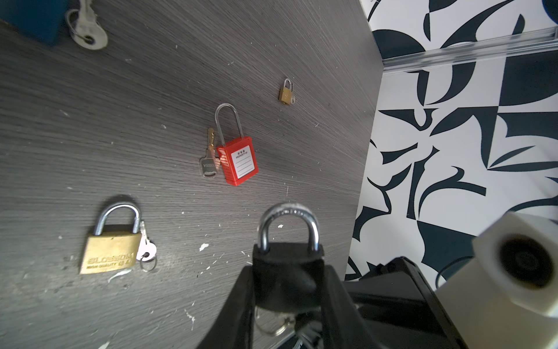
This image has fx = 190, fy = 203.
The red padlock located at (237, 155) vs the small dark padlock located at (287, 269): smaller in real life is the small dark padlock.
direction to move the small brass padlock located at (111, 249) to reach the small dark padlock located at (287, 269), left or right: right
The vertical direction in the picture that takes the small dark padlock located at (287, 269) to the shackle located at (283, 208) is up.
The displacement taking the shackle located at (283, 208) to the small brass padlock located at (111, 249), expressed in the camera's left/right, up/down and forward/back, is 5.5 inches to the left, 1.8 inches down and 3.0 inches forward.
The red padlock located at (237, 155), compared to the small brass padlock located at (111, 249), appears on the right side in the image.
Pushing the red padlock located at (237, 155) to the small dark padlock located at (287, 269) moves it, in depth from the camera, closer
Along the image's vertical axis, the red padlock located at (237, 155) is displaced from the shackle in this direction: up.
